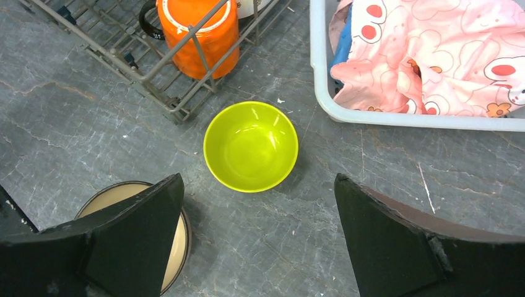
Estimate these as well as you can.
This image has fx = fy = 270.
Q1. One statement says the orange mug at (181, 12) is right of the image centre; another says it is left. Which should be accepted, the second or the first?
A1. the second

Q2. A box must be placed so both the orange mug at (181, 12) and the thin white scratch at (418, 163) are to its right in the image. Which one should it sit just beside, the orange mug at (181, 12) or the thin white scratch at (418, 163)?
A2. the orange mug

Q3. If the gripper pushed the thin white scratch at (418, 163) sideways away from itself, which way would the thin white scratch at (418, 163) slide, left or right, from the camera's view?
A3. right

